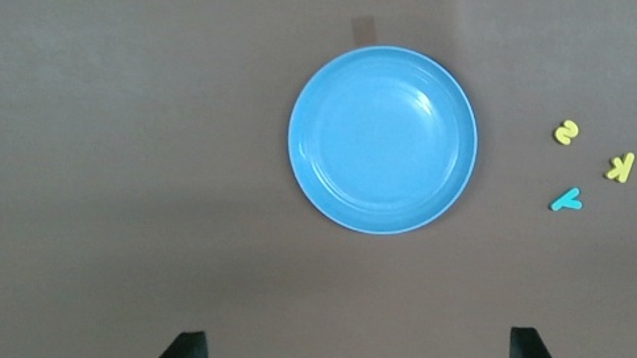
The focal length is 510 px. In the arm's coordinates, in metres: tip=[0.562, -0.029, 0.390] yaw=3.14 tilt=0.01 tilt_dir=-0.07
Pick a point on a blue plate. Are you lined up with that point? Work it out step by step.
Blue plate: pixel (382, 141)
Where the gripper would land: (389, 172)
Offset right in the picture ≈ -0.008 m
Offset up in the picture ≈ 0.034 m
Picture right, in the arm's axes = (cos(yaw), sin(yaw)) = (cos(3.14), sin(3.14)) = (-1.000, 0.002)
Picture up, in the arm's axes = (-sin(yaw), cos(yaw)) = (-0.002, -1.000)
Move = offset right · picture right + offset up · picture up = -0.008 · (-1.000, 0.002) + 0.034 · (-0.002, -1.000) = (0.008, -0.034) m
New position = tip + move = (0.562, -0.029) + (0.008, -0.034) = (0.570, -0.063) m
Length of the move = √(0.008² + (-0.034)²) = 0.035 m
Lined up (within 0.02 m)? 0.035 ≥ 0.02, so no
